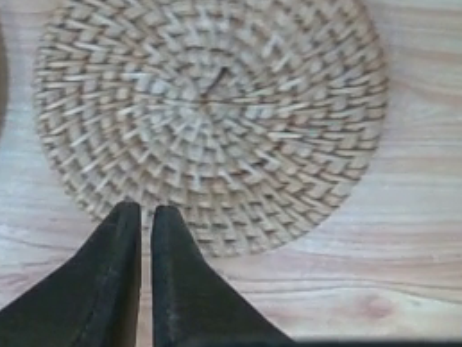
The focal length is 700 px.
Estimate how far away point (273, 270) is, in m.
0.216
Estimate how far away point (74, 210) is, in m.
0.214
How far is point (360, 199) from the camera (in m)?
0.209
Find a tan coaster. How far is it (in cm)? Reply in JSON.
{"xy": [213, 77], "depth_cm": 20.0}
